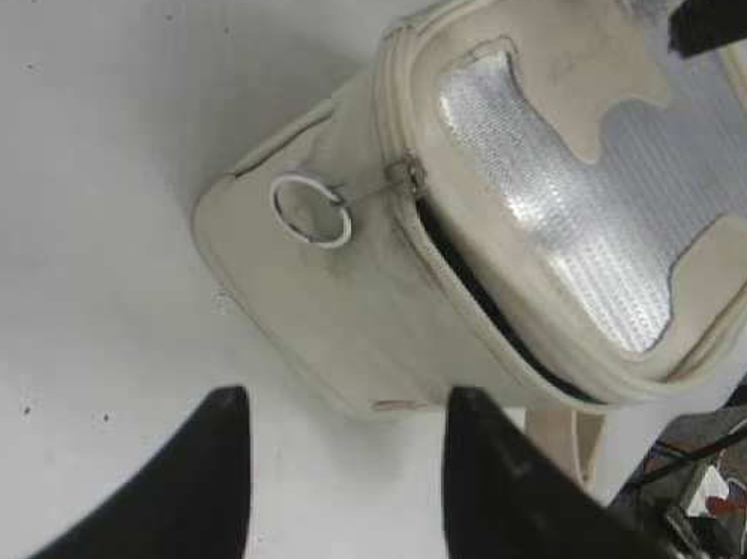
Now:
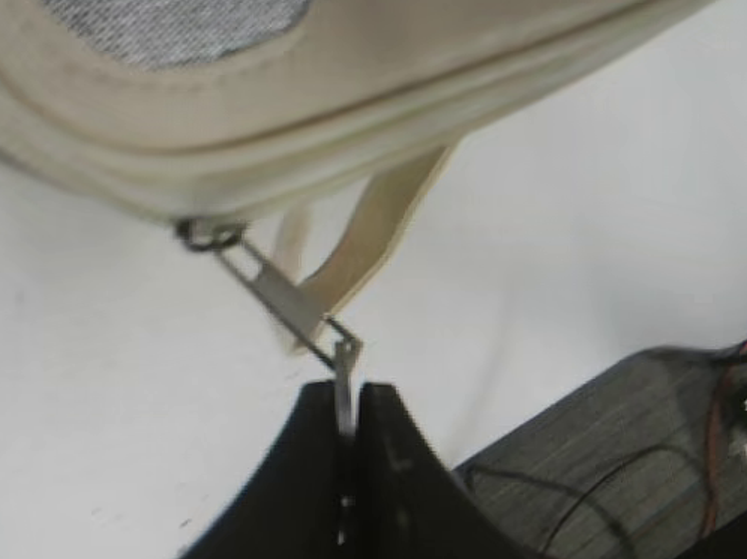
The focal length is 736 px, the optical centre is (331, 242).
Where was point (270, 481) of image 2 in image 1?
on the gripper
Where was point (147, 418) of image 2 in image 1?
[430, 501]
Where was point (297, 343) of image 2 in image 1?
hidden
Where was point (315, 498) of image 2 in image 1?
on the gripper
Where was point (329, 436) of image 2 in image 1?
on the gripper
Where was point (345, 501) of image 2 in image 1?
on the gripper
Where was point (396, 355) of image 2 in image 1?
hidden
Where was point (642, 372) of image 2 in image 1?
hidden
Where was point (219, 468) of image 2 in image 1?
hidden
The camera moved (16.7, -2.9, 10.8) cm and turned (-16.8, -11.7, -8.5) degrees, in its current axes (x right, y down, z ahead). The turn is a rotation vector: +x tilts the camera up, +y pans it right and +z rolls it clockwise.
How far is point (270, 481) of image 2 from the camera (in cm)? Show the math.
Match in image 1: it moves with the camera, so can't triangulate
Depth: about 8.7 cm
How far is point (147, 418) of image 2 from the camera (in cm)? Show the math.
Match in image 1: (430, 501)
Lens distortion: small
Corrected for the turn = (430, 501) rotated by (16.8, 11.7, 8.5) degrees = (555, 304)
Shift in x = 555 - 147 = 408 px
Pixels from centre = 555 - 331 = 224 px
Depth = (focal length * move right - pixels from centre * move ahead) / shift = (736 * 16.7 - 224 * 10.8) / 408 = (12291.2 - 2419.2) / 408 = 9872 / 408 = 24.2 cm
